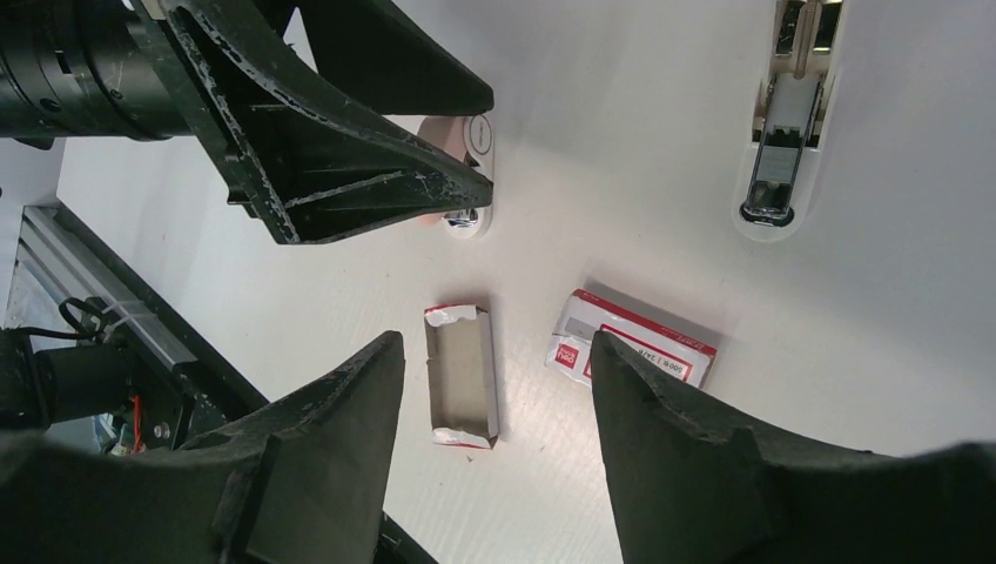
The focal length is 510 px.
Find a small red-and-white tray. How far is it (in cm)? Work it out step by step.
Location: (461, 376)
Edge pixels: (456, 305), (466, 445)
Apparent span = √((466 − 456)² + (445 − 305)²) = 140 px
Physical span ≈ 7.5 cm
Distance = focal length × physical span ÷ apparent span = 510 × 7.5 ÷ 140 = 27.3 cm
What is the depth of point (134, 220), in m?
0.470
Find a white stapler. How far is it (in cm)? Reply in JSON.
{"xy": [785, 129], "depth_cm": 18.4}
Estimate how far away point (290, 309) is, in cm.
35.7
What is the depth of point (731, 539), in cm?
6.2
